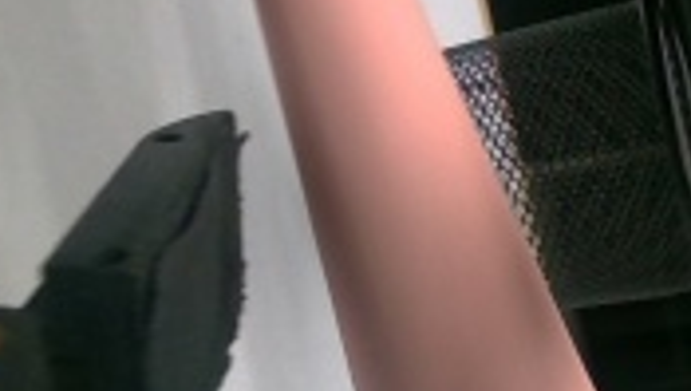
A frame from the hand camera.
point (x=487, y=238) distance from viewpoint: 92 mm
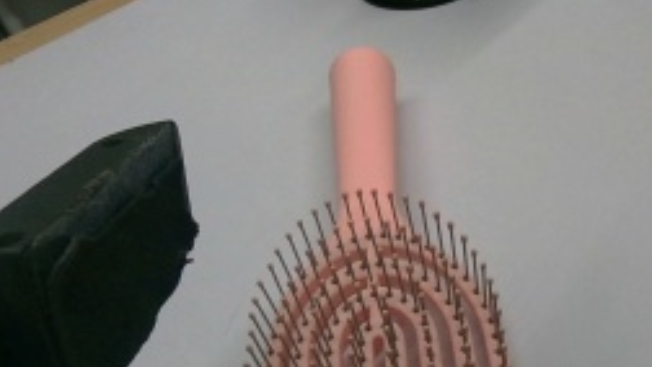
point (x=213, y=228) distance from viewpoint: 230 mm
